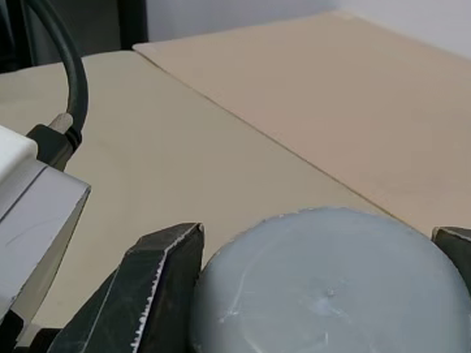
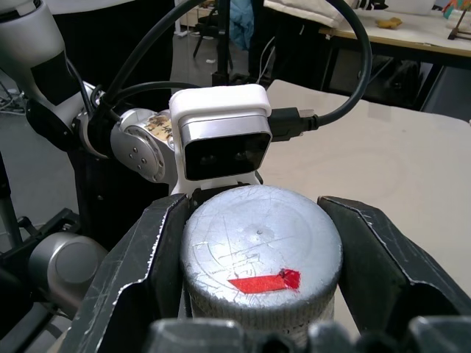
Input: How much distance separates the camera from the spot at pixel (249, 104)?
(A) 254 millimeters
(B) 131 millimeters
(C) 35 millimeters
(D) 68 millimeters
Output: (B)
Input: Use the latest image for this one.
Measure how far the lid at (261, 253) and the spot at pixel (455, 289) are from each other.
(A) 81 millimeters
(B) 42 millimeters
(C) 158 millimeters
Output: (B)
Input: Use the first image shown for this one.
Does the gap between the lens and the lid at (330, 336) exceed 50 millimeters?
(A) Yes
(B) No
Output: (A)
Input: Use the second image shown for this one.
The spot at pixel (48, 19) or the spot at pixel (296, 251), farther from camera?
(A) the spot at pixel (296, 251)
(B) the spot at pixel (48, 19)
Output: (B)
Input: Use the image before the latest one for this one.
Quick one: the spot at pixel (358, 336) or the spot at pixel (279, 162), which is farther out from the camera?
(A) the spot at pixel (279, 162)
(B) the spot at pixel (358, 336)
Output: (A)
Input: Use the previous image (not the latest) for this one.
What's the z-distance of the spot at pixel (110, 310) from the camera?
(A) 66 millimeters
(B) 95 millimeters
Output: (A)
